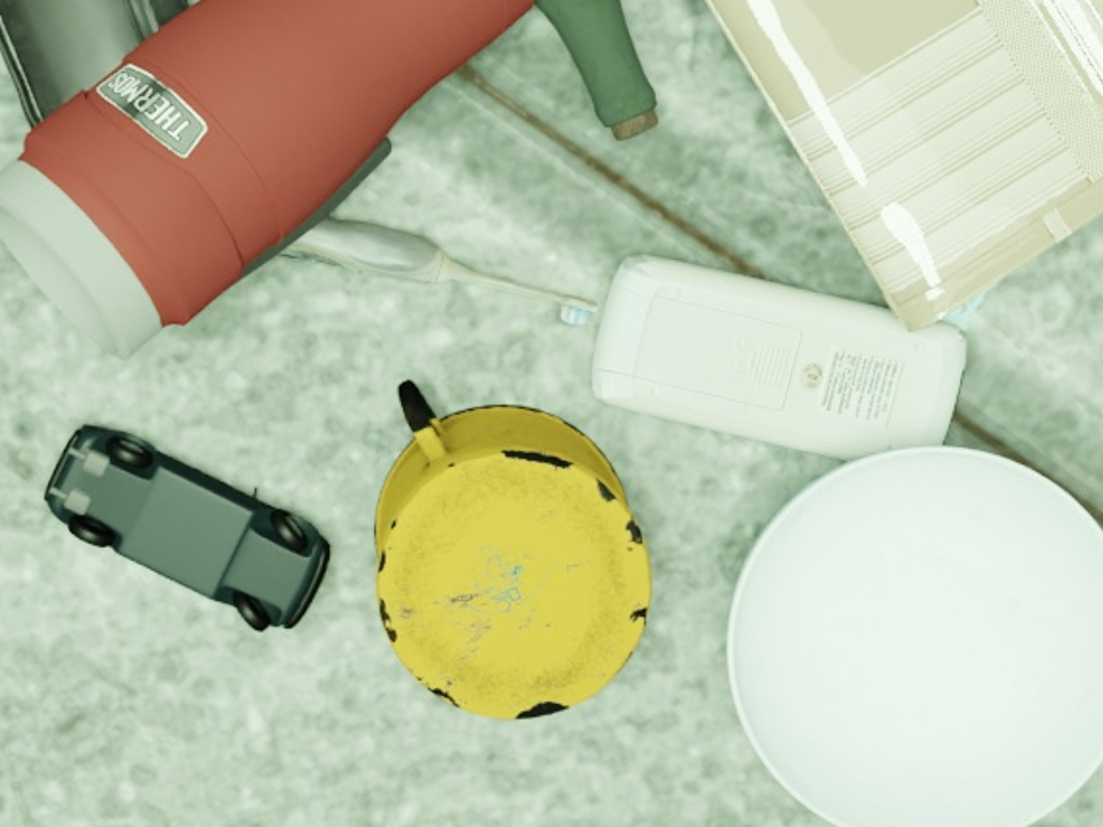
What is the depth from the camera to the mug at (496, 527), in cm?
65.3
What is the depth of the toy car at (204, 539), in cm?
68.6
